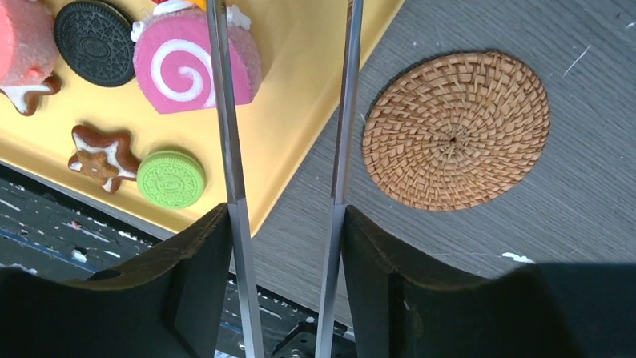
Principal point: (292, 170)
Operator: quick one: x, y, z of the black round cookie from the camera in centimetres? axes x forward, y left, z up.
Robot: (17.9, 10.4, 7.4)
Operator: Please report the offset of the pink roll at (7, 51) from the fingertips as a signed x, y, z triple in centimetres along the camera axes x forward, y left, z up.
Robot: (1.3, 13.2, 7.4)
